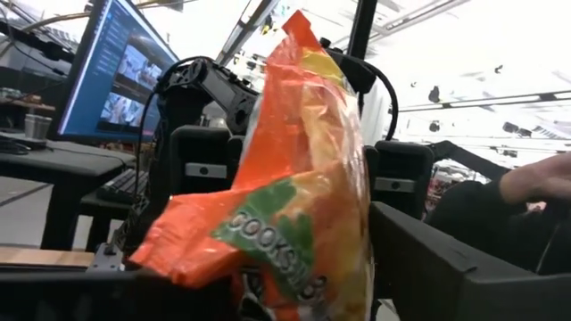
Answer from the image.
When the spot at (100, 26) and the spot at (270, 168) are compared by camera distance, the farther is the spot at (100, 26).
Taking depth into account, the spot at (460, 80) and the spot at (100, 26) are 449 centimetres apart.
Looking through the camera, the spot at (460, 80) is about 404 centimetres away.
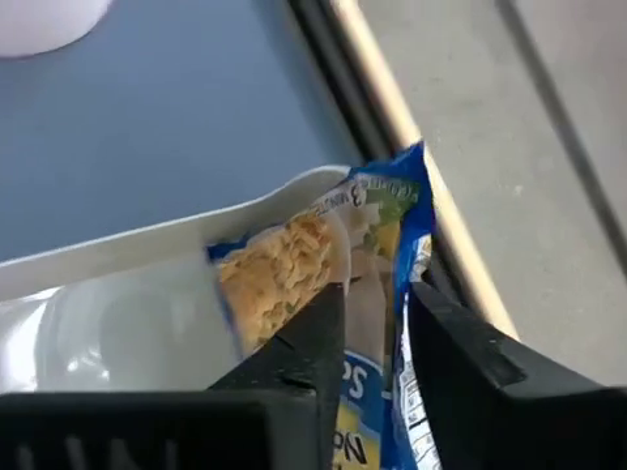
When the spot at (474, 195) and the spot at (203, 186) are compared by camera distance, the farther is the spot at (474, 195).
Taking depth into account, the spot at (464, 175) and the spot at (527, 78) are 43 centimetres apart.
Looking through the camera, the spot at (464, 175) is about 122 centimetres away.
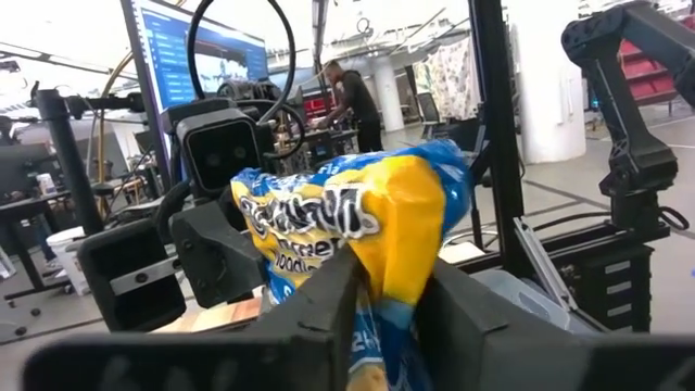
When the spot at (593, 254) and the spot at (543, 198) are compared by camera distance, the farther is the spot at (543, 198).
Taking depth into account, the spot at (543, 198) and the spot at (607, 91) are 284 centimetres apart.
Looking through the camera, the spot at (607, 91) is about 58 centimetres away.
